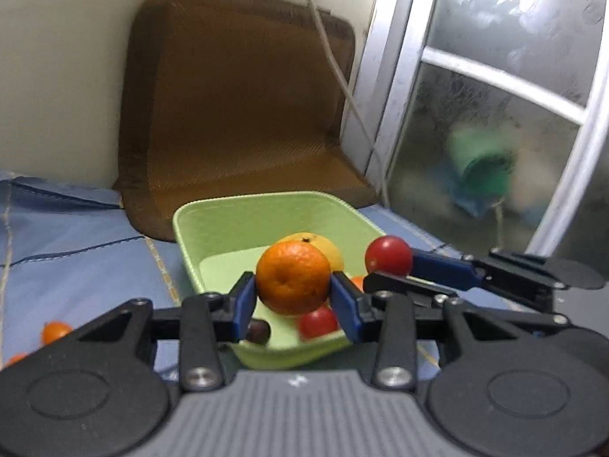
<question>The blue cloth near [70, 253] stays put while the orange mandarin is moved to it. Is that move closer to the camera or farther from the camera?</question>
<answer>farther</answer>
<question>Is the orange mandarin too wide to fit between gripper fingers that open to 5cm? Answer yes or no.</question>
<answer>no</answer>
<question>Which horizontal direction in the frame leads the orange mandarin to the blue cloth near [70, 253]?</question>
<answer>left</answer>
